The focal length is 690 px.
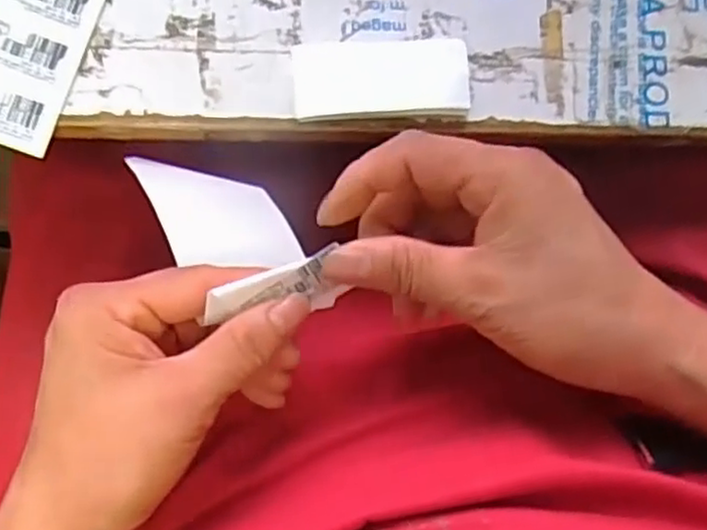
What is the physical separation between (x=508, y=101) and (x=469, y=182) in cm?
9.1

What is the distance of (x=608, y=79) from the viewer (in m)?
0.33

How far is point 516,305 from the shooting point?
239mm

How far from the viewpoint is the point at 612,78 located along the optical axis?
328 millimetres

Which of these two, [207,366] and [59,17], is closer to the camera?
[207,366]

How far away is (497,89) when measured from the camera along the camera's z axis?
320 mm

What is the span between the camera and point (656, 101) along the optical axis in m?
0.33

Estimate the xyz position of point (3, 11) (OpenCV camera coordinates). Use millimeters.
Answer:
(-146, -106, 288)

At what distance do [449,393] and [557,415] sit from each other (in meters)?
0.05

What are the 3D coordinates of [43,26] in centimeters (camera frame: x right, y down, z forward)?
(-13.0, -10.0, 29.0)

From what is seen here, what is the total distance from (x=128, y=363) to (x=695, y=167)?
330 millimetres

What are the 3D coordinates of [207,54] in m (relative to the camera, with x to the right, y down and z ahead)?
(-0.064, -0.092, 0.302)

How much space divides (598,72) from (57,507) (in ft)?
0.95

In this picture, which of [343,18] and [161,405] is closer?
[161,405]

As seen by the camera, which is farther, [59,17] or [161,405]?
[59,17]

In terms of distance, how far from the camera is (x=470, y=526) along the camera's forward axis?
0.763 ft

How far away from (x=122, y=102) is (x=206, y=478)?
16.3 cm

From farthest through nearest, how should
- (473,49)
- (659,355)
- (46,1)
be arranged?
(473,49), (46,1), (659,355)

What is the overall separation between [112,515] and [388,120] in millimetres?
196

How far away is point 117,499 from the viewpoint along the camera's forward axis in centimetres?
22.9

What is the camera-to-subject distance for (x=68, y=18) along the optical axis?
0.955 ft

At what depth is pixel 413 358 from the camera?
311 mm

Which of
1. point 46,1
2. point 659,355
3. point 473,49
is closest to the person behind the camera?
point 659,355
